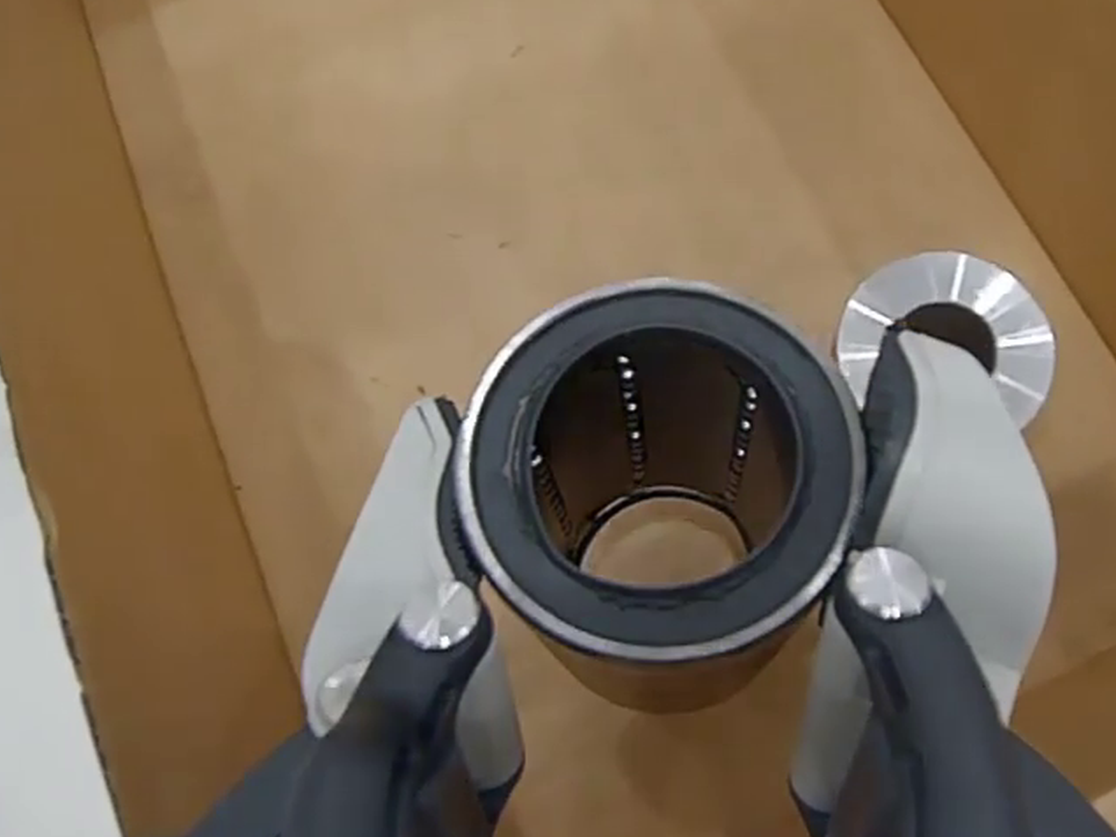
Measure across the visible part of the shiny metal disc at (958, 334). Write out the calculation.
True size ≈ 3.8 cm
Edge pixels: (843, 318), (1053, 348)
Size in pixels = √((1053 − 843)² + (348 − 318)²) = 212 px
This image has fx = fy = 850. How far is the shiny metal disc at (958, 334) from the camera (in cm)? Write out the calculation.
Distance = focal length × true size / size in pixels = 850 × 3.8 / 212 = 15.2 cm
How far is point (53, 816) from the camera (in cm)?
18.6
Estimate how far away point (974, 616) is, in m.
0.097
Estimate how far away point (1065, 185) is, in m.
0.186
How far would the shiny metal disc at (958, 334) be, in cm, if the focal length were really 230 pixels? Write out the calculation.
Distance = focal length × true size / size in pixels = 230 × 3.8 / 212 = 4.1 cm
